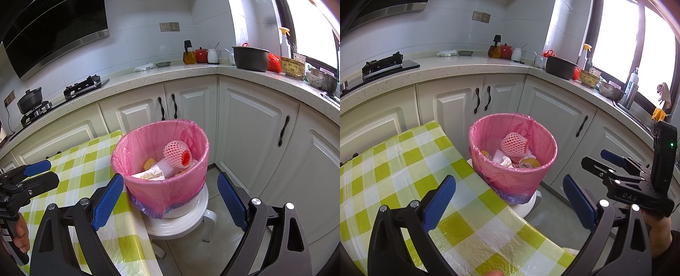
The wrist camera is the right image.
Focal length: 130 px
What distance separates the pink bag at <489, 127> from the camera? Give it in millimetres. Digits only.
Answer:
417
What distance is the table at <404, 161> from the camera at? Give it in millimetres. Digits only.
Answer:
270
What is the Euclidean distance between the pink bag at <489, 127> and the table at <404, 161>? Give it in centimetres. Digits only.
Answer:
28.5
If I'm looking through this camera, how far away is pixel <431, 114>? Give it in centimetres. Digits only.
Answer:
43.1
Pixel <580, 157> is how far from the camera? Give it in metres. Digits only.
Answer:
0.666
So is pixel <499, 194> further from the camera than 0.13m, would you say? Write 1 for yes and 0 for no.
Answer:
1
